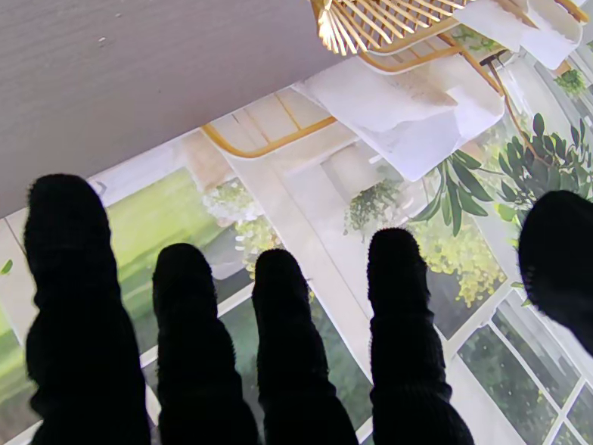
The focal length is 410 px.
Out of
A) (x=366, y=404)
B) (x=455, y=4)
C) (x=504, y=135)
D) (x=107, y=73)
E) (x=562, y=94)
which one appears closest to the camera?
(x=107, y=73)

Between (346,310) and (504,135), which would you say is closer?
(346,310)

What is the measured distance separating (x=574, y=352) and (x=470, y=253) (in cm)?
22.4

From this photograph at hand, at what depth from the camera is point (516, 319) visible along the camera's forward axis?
0.623m

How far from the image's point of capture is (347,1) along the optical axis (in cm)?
34.5

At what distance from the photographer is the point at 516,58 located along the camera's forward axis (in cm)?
91.5

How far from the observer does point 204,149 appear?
1.796ft

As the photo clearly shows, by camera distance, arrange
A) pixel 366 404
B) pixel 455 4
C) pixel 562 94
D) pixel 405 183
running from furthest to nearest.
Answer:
1. pixel 562 94
2. pixel 405 183
3. pixel 366 404
4. pixel 455 4

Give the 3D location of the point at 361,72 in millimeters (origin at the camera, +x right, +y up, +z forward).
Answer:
(101, 234, 649)

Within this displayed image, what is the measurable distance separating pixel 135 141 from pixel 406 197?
0.377 metres

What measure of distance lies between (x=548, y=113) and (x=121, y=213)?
2.906 feet

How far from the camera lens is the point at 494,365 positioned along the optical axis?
0.583 metres

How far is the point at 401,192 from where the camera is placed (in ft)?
1.989

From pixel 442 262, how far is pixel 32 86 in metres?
0.539

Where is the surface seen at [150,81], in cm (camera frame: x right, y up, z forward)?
(-13.3, 12.9, 37.5)

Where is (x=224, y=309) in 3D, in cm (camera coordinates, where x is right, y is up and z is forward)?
(-8.5, -10.4, 48.7)

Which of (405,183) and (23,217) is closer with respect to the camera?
(23,217)

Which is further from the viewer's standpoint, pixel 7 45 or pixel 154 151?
pixel 154 151

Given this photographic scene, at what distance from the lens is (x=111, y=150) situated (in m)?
0.462

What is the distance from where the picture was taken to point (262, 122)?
1.896 ft

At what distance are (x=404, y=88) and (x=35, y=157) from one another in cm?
52.2

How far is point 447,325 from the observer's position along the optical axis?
58.2 cm

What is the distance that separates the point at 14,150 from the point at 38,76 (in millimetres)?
99
